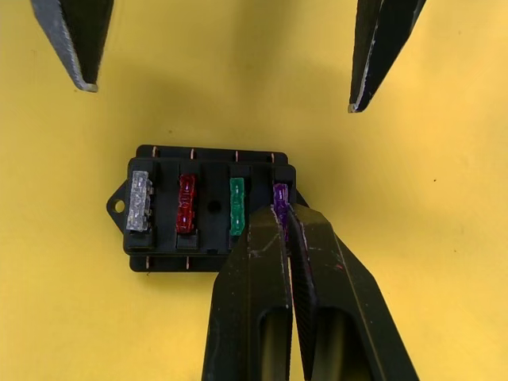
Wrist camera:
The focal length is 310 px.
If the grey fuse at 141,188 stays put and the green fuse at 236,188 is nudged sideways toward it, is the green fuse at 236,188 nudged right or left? Left.
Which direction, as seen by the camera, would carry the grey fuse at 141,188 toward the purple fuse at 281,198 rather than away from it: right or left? Right.
